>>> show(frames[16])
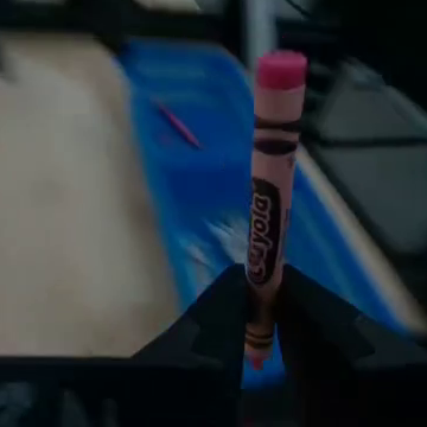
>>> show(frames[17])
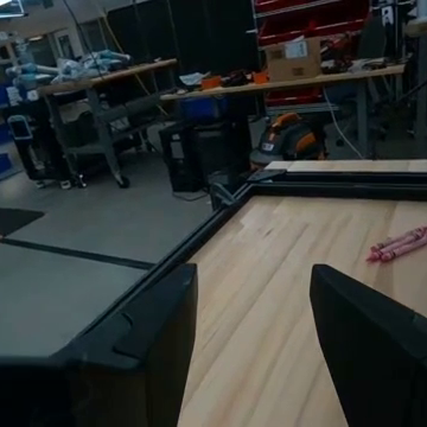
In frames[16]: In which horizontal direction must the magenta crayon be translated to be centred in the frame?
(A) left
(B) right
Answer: (A) left
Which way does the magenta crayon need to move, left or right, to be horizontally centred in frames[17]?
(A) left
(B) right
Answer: (A) left
